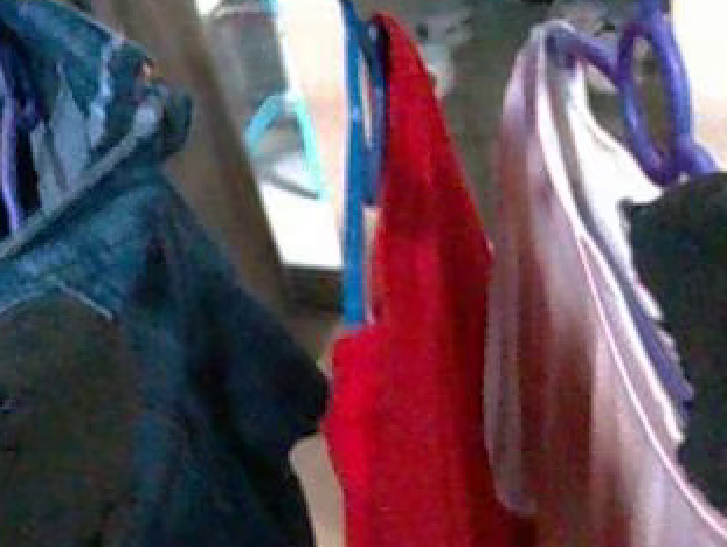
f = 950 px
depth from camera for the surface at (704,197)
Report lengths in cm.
9.4 cm
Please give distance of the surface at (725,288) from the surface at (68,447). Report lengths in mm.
60 mm
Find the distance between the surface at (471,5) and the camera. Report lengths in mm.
842 mm
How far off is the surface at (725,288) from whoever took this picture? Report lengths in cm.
8.9 cm
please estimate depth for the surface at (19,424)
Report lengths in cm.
7.5 cm
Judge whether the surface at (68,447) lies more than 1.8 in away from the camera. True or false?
True
